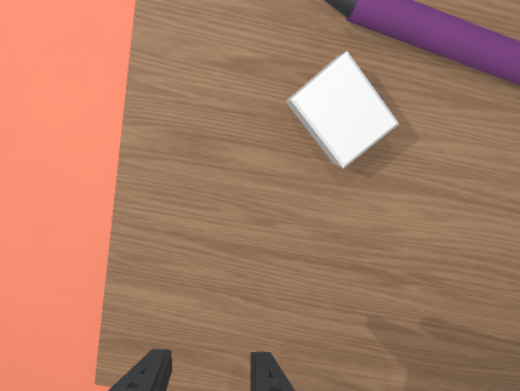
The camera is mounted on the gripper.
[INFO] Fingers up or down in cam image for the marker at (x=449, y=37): up
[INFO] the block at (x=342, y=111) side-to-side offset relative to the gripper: 2 inches right
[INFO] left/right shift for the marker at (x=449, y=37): 4 inches right
